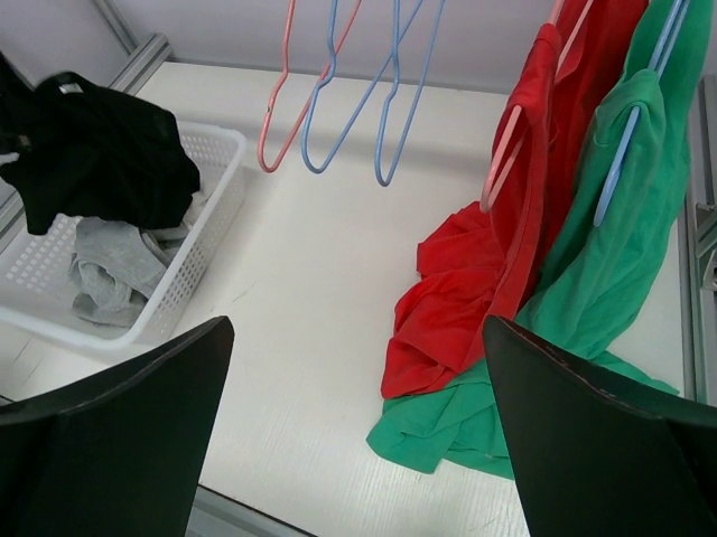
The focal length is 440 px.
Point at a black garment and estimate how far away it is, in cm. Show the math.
Position in the image: (103, 156)
Edges: (15, 144), (180, 144)
Size in the image = 180 - 15 = 165 px
True size ≈ 17.4 cm
Distance = focal length × true size / size in the image = 440 × 17.4 / 165 = 46.4 cm
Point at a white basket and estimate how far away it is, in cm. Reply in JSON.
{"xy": [38, 291], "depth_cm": 62.2}
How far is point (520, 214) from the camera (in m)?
0.319
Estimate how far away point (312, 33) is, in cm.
79.7
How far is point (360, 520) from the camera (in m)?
0.459
